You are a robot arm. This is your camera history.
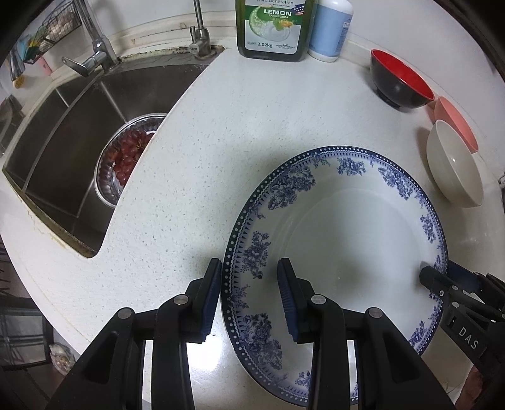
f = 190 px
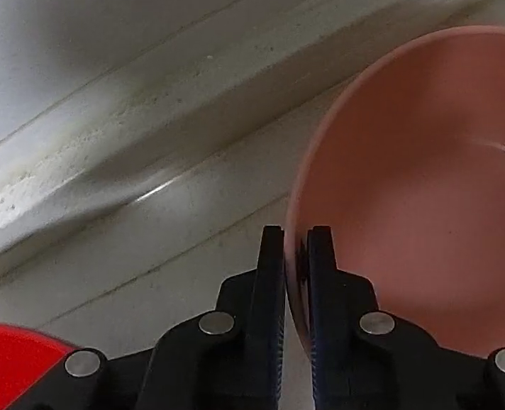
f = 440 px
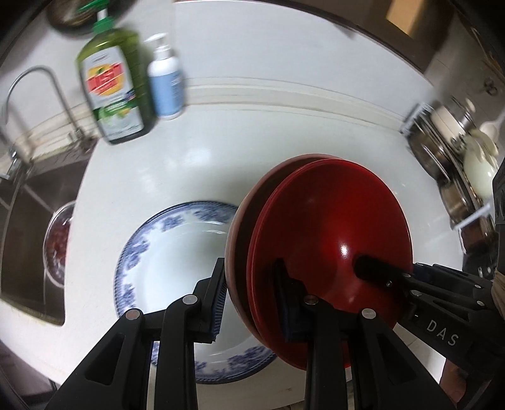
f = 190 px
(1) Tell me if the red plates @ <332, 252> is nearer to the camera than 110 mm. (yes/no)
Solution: no
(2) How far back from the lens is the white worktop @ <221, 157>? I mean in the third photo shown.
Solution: Around 300 mm.
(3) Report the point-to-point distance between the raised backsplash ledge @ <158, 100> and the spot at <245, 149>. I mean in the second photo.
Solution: Close to 45 mm.
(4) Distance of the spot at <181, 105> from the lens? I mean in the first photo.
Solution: The camera is 188 mm from the spot at <181, 105>.
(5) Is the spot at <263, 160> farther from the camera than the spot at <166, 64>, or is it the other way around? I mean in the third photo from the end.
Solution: I think the spot at <166, 64>.
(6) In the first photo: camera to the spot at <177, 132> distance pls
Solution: Approximately 175 mm.
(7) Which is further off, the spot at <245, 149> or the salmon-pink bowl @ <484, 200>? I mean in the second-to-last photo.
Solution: I think the spot at <245, 149>.
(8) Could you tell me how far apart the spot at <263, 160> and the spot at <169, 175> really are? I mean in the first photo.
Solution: About 84 mm apart.
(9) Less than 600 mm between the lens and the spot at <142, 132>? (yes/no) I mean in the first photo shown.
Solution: yes
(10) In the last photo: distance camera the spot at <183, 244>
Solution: 226 mm.
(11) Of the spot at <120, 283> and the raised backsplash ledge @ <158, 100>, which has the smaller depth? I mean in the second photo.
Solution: Going with the raised backsplash ledge @ <158, 100>.
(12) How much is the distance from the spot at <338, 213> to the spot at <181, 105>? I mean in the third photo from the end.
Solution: That's roughly 201 mm.
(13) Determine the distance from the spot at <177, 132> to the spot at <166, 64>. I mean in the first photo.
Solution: Best guess: 221 mm.
